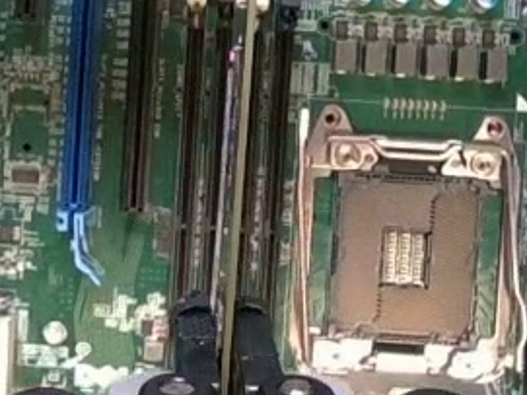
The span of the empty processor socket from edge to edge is 4.8 centimetres.
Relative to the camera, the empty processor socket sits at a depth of 26.5 centimetres.
